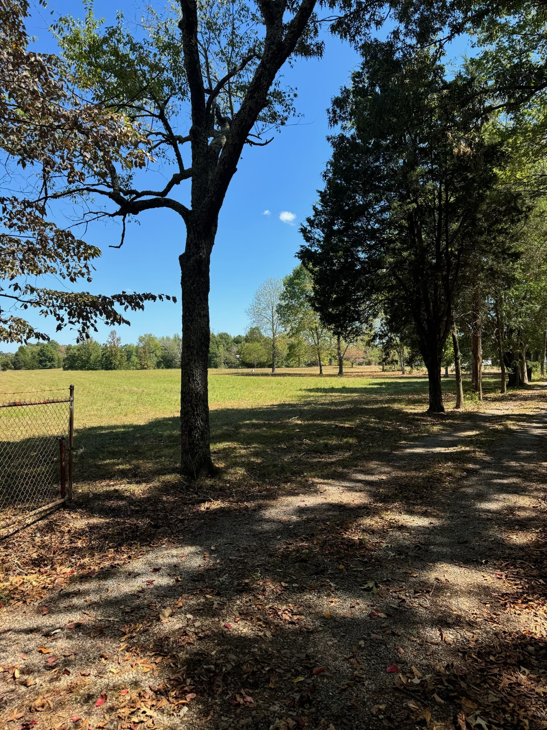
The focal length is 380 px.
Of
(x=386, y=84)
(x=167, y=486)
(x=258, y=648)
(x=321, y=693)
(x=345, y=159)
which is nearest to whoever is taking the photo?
(x=321, y=693)

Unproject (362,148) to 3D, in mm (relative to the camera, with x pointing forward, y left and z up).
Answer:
(12109, -2804, 6828)

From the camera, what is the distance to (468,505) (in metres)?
5.36

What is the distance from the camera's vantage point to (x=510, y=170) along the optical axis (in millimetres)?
13242

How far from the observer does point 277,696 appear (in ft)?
7.43

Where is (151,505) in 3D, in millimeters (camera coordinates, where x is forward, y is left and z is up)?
(5699, 1817, -2081)

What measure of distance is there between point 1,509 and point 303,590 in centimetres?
483

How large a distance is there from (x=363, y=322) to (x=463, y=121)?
24.9 ft

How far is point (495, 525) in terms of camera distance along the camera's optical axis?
466 cm

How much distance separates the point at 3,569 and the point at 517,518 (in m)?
5.94

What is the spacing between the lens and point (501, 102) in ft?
31.6

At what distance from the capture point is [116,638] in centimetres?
281

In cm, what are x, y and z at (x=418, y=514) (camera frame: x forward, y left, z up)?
(508, -192, -198)

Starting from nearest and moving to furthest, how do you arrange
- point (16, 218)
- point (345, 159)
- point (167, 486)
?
point (16, 218) → point (167, 486) → point (345, 159)

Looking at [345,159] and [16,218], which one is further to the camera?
[345,159]

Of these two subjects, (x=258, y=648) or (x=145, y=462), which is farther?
(x=145, y=462)

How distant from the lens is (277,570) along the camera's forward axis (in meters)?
3.77

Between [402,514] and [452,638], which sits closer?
[452,638]

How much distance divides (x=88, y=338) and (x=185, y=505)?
9.03ft

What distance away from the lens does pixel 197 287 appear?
6430mm

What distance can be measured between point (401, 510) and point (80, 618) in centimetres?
397

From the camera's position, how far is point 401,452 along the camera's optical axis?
886 centimetres

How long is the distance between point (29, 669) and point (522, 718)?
2.98 m
